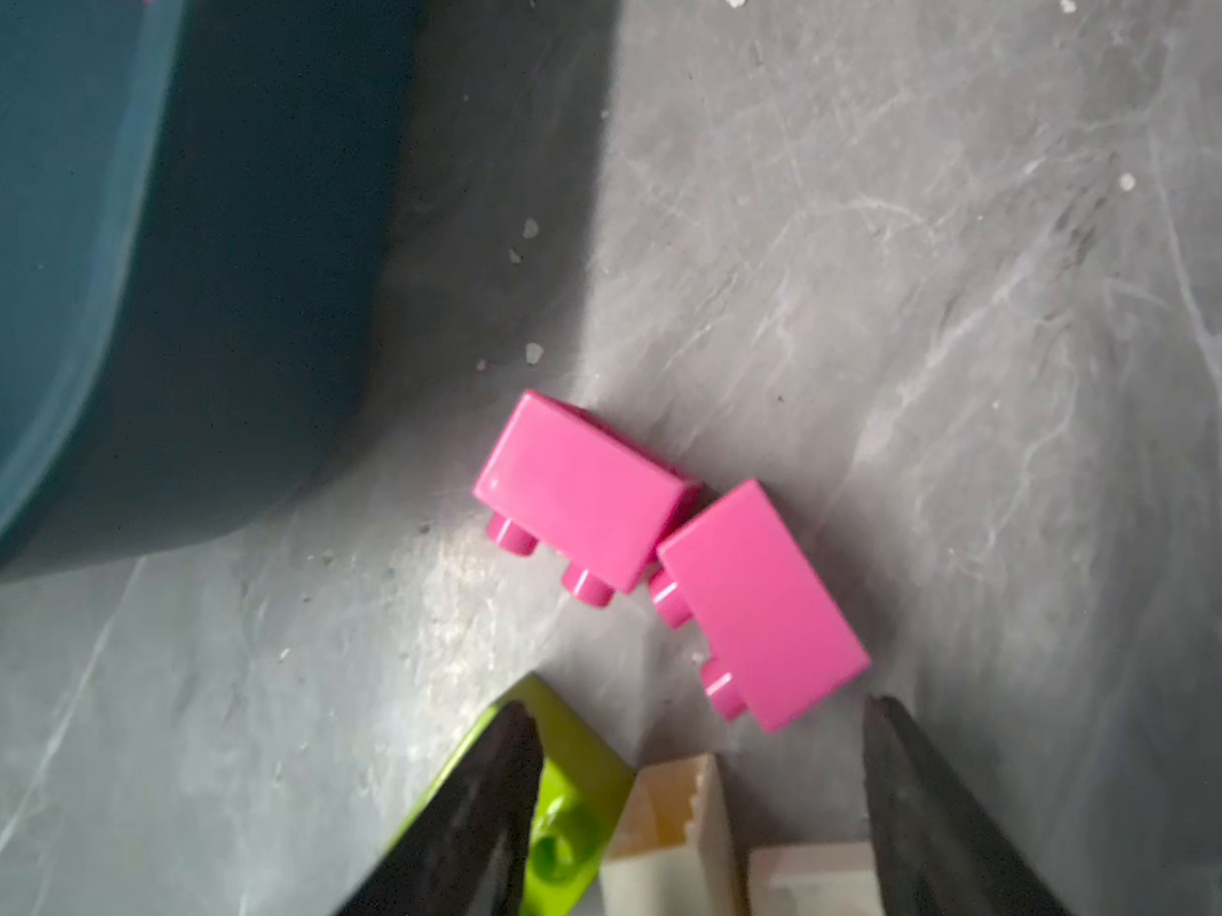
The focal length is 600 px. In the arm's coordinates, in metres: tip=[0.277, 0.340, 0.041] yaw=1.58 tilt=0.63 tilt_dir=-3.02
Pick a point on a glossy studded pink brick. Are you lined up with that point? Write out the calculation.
Glossy studded pink brick: pixel (734, 579)
Where the gripper would land, going straight down: (695, 673)
Error right in the image ≈ 0.007 m
Error up in the image ≈ 0.021 m
Image right, in the arm's axes = (cos(yaw), sin(yaw)) = (cos(1.58), sin(1.58)) = (-0.009, 1.000)
Image up, in the arm's axes = (-sin(yaw), cos(yaw)) = (-1.000, -0.009)
Move = error right × image right + error up × image up = 0.007 × (-0.009, 1.000) + 0.021 × (-1.000, -0.009) = (-0.021, 0.007) m
New position = tip + move = (0.277, 0.340) + (-0.021, 0.007) = (0.256, 0.347) m
Length of the move = √((-0.021)² + 0.007²) = 0.022 m
Lined up (within 0.02 m)? 0.022 ≥ 0.02, so no
